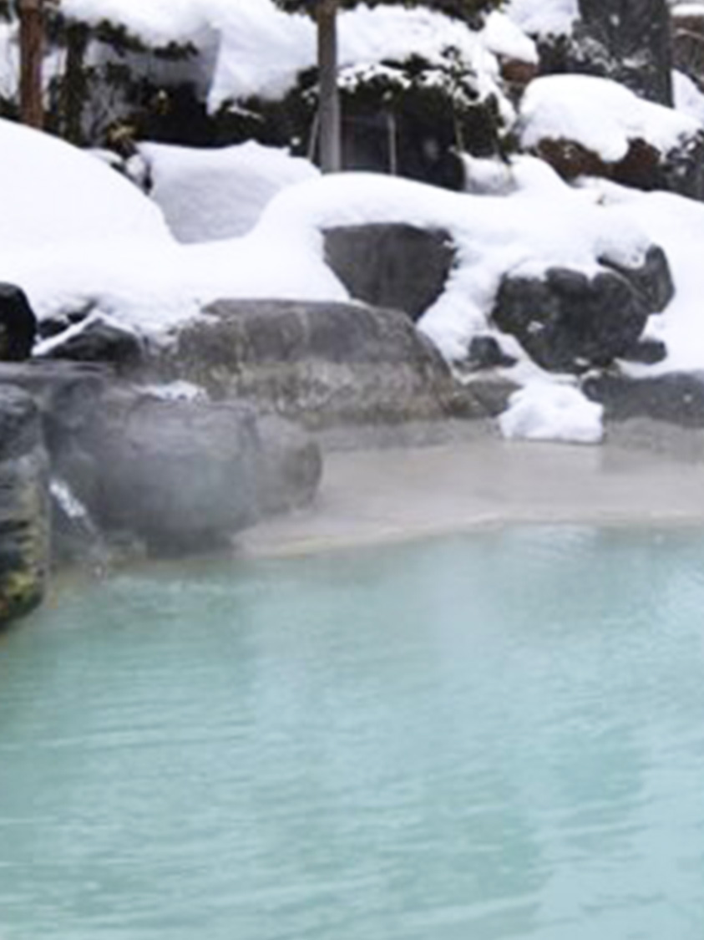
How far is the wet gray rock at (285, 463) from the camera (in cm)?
684.8
